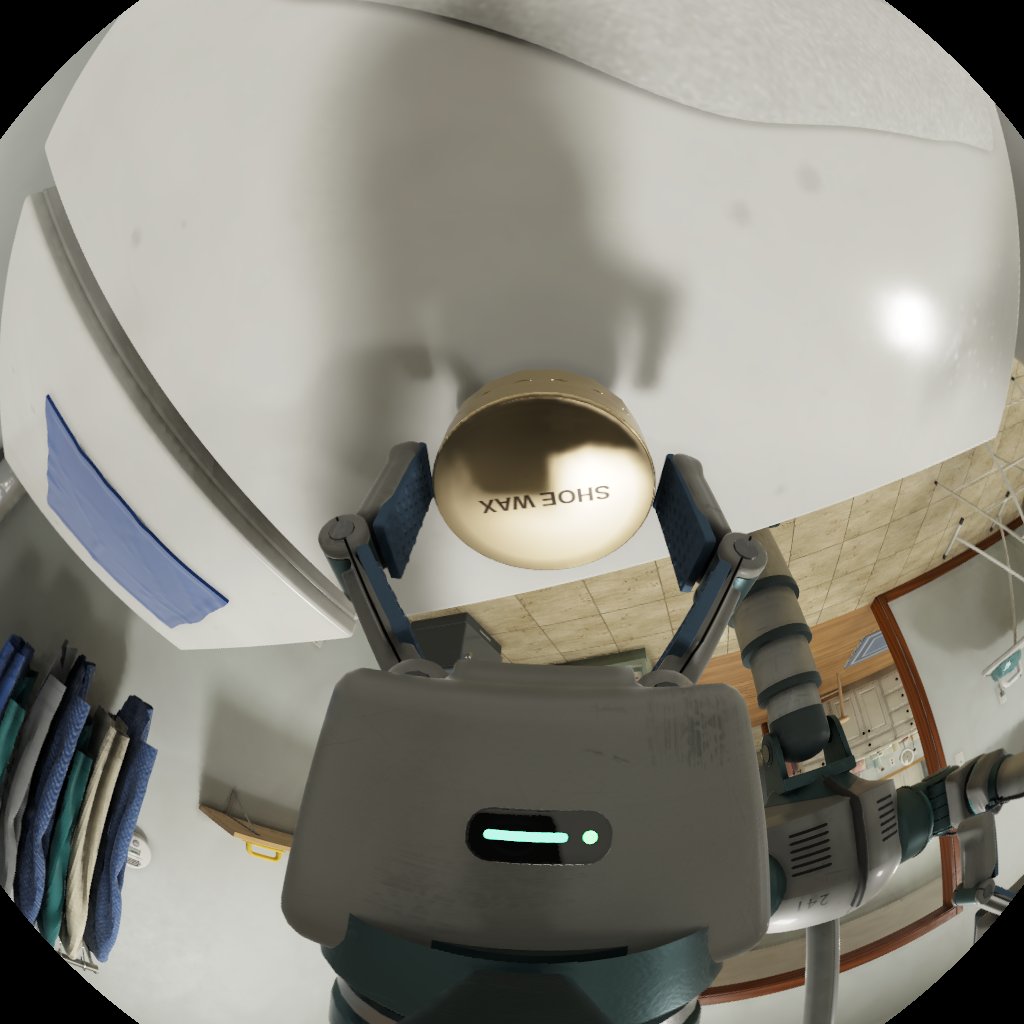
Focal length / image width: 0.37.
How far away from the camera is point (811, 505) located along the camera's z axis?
19.7 centimetres

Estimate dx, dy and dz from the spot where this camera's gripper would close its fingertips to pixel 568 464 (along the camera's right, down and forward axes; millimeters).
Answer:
(5, -3, -18)

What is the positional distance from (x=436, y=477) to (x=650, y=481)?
0.231 ft

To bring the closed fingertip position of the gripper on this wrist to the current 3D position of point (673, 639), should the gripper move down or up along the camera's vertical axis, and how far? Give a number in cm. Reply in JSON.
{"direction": "down", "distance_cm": 4.0}

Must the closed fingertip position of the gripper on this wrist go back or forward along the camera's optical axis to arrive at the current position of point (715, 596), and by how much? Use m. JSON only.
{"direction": "back", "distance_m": 0.054}

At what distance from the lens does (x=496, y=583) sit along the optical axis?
0.267m

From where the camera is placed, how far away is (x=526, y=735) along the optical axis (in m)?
0.048

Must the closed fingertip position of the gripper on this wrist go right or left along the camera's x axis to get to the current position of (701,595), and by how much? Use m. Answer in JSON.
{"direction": "right", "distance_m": 0.033}

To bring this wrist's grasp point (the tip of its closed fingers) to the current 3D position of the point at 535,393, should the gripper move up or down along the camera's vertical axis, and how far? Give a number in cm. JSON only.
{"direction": "up", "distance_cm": 2.1}

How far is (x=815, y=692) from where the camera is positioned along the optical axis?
42.9 centimetres

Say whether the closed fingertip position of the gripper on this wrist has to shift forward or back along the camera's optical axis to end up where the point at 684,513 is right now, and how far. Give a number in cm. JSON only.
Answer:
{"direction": "back", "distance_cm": 2.4}

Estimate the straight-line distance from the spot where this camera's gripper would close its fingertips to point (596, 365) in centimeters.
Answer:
6.4

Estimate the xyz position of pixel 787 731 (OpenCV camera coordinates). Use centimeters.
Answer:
(42.4, 33.8, 41.0)

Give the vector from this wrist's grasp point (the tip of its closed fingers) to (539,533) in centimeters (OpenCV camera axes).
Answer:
(-0.2, 1.9, 0.2)

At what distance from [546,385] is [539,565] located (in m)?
0.072

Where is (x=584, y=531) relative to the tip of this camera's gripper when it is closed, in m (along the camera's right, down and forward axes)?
(0.014, 0.018, 0.000)

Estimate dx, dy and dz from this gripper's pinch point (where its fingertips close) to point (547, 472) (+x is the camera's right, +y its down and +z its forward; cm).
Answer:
(-0.1, -0.1, -1.6)

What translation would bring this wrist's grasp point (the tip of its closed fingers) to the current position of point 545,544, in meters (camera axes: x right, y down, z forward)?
(0.000, 0.024, 0.006)

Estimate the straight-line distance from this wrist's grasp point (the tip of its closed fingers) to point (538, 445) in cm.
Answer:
2.4
